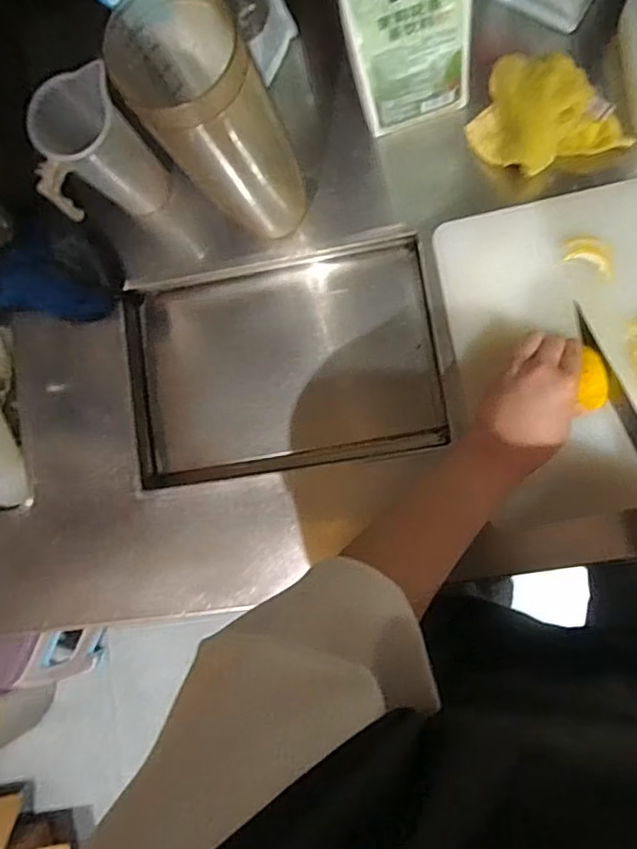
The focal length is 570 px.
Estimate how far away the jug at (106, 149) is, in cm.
54.0
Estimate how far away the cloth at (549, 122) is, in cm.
49.9
